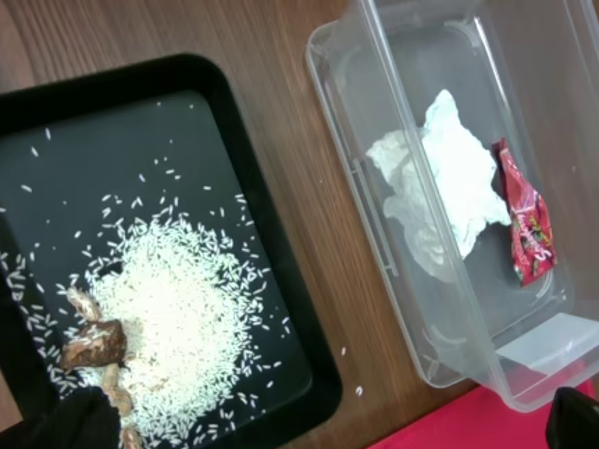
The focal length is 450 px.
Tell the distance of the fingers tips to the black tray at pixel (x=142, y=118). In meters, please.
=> Roughly 0.292 m.
